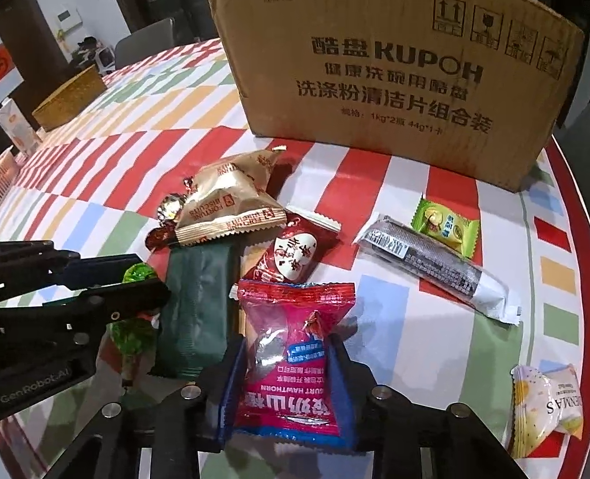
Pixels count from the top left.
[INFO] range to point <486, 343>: 4.4 inches
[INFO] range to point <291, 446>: 4.0 inches
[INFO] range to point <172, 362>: 4.9 inches
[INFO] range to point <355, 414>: 2.6 inches
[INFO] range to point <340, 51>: 5.3 inches
